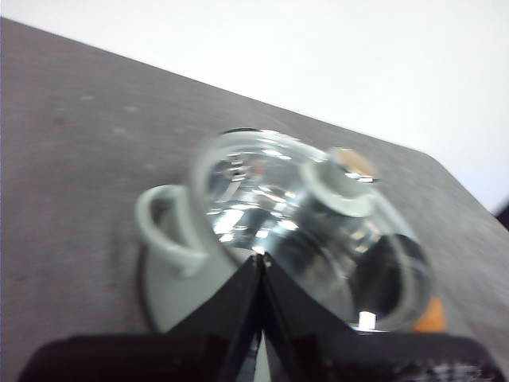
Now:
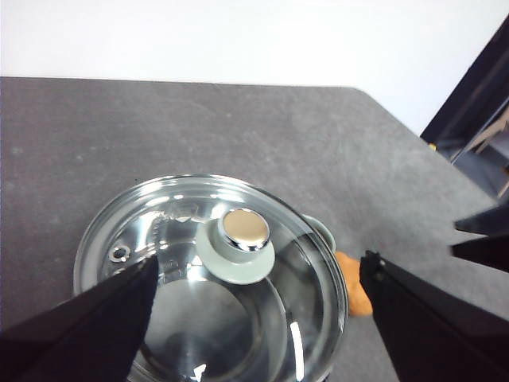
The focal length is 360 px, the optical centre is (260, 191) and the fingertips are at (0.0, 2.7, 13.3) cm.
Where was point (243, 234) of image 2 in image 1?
[354, 168]
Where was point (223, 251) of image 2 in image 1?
[334, 179]
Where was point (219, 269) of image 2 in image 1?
[324, 195]
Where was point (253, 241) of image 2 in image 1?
[362, 175]
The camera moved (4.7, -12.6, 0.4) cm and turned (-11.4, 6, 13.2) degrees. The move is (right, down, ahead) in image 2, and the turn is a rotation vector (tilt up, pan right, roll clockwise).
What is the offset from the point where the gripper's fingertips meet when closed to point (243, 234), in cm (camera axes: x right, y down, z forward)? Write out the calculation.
Match in image 1: (354, 168)
Lens distortion: small
With the camera's turn undone = (354, 168) rotated by (11.4, -6, -13.2) degrees = (302, 79)
Shift in y = 79 - 234 = -155 px
Pixels from centre = 79 - 191 = -112 px
Depth = (focal length × move down - pixels from centre × move ahead) / shift = (360 × (-12.6) - (-112) × 0.4) / (-155) = (-4536 - (-44.8)) / (-155) = -4491.2 / (-155) = 29.0 cm
Right of the camera = (x - centre x) × depth / focal length = (243 - 260) × 29.0 / 360 = -1.4 cm
Down from the camera = (y - centre y) × depth / focal length = (234 - 191) × 29.0 / 360 = 3.5 cm
From the fingertips = (right, down, depth) - fingertips = (-1.4, 3.5, 29.0) - (0.0, 2.7, 13.3) = (-1.4, 0.8, 15.7) cm
Between the fingers? no
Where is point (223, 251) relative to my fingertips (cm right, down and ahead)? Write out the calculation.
Match in image 1: (334, 179)
Lens distortion: small
With the camera's turn undone = (334, 179) rotated by (11.4, -6, -13.2) degrees = (284, 94)
Shift in y = 94 - 251 = -157 px
Pixels from centre = 94 - 191 = -97 px
Depth = (focal length × move down - pixels from centre × move ahead) / shift = (360 × (-12.6) - (-97) × 0.4) / (-157) = (-4536 - (-38.8)) / (-157) = -4497.2 / (-157) = 28.6 cm
Right of the camera = (x - centre x) × depth / focal length = (223 - 260) × 28.6 / 360 = -2.9 cm
Down from the camera = (y - centre y) × depth / focal length = (251 - 191) × 28.6 / 360 = 4.8 cm
From the fingertips = (right, down, depth) - fingertips = (-2.9, 4.8, 28.6) - (0.0, 2.7, 13.3) = (-2.9, 2.1, 15.3) cm
Between the fingers? no
